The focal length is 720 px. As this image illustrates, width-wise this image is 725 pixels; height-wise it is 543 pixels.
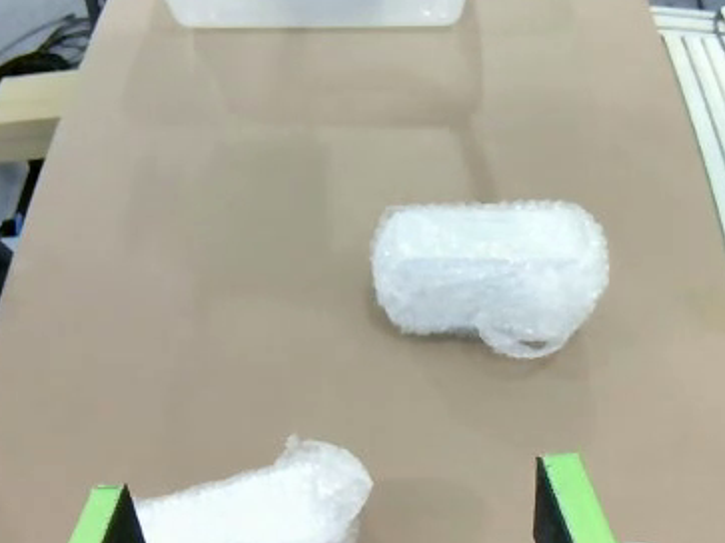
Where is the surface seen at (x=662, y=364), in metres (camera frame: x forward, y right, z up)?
(0.506, 0.223, -0.068)

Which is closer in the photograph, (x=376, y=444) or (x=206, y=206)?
(x=376, y=444)

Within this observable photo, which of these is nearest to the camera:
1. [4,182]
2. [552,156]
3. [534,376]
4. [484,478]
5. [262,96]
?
[484,478]

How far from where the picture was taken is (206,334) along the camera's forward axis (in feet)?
1.74

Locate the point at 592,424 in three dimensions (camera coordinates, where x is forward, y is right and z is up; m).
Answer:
(0.485, 0.162, -0.106)

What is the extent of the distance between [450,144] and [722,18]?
0.58 m

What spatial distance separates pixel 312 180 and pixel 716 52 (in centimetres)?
62.0

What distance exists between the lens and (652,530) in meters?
0.44

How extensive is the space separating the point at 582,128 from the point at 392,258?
0.27 metres

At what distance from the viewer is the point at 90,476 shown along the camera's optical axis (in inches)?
18.72

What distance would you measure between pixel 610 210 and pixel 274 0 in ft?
1.20

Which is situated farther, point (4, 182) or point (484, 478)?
point (4, 182)

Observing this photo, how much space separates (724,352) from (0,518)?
0.55m

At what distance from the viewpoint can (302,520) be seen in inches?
15.01

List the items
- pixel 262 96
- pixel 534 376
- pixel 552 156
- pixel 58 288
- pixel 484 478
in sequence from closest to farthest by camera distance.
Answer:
pixel 484 478 < pixel 534 376 < pixel 58 288 < pixel 552 156 < pixel 262 96

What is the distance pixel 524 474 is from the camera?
1.542ft

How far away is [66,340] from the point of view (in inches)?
20.92

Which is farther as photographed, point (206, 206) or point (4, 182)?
point (4, 182)

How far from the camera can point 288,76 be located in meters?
0.67

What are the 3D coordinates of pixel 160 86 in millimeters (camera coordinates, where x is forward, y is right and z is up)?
(668, -194, 180)

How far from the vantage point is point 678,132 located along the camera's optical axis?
2.036 ft

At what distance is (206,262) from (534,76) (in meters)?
0.35

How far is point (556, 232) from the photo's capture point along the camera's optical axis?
18.38 inches
